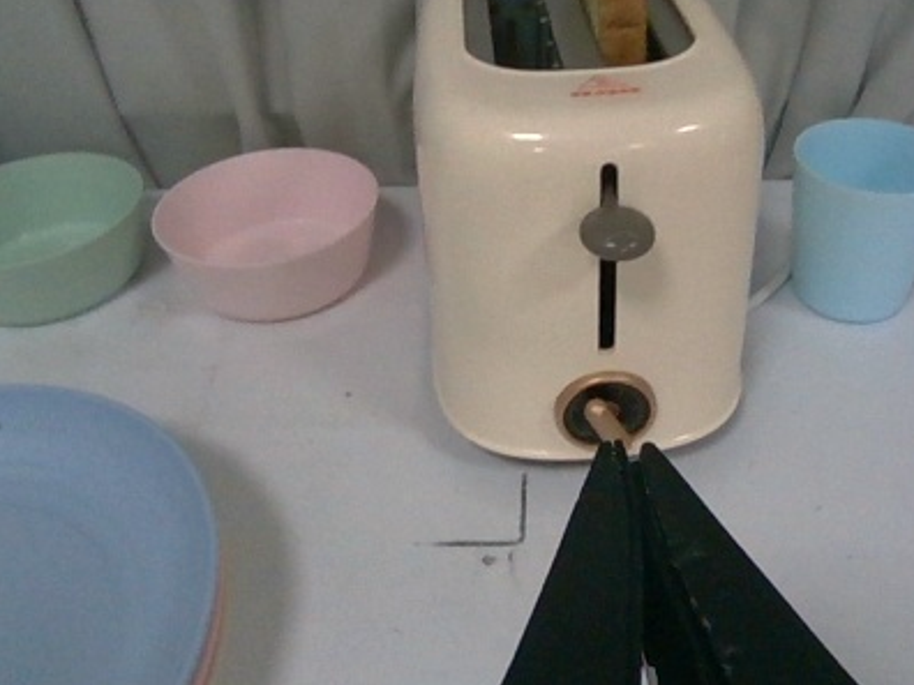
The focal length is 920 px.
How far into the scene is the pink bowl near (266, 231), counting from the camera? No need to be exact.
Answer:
Around 533mm.
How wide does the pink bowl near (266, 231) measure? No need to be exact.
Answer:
Around 112mm across.
